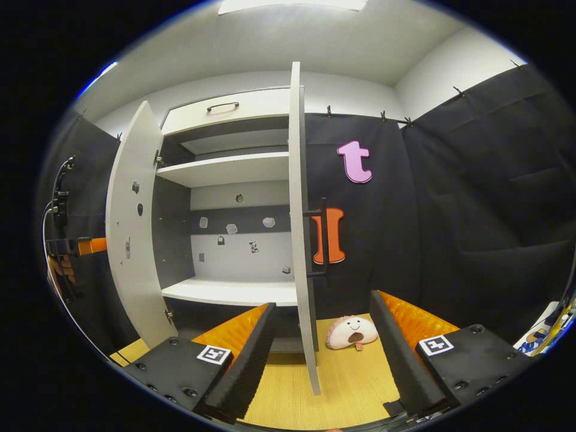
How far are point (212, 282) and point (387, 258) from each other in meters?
0.80

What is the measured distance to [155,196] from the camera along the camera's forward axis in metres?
0.52

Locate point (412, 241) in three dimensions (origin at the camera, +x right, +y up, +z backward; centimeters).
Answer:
(62.9, -14.7, -82.6)

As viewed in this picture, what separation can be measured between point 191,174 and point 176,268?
38.2 cm

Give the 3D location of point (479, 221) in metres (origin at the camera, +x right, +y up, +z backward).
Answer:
(0.742, -0.016, -0.477)

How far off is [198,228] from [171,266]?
0.23 metres

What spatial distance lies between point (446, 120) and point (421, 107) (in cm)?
81.0

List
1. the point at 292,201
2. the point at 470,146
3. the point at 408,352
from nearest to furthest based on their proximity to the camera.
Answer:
the point at 408,352, the point at 292,201, the point at 470,146

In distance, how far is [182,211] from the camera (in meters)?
0.69

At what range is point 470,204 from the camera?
0.52 m

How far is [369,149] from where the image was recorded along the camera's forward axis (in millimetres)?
913

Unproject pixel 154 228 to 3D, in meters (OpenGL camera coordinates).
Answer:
(-0.434, -0.042, -0.511)

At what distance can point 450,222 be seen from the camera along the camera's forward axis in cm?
63.7

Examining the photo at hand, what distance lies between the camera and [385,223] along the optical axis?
0.86m

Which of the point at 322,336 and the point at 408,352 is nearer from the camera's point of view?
the point at 408,352

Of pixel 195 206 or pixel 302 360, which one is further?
pixel 195 206

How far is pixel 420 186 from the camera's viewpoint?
83.2 cm

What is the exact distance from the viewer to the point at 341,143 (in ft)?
3.05

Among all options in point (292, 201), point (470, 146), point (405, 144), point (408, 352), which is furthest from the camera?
point (405, 144)

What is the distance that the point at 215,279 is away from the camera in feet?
2.25

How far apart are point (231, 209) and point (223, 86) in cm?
157.6

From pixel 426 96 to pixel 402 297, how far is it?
1.76 metres

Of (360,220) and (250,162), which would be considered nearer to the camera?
(250,162)
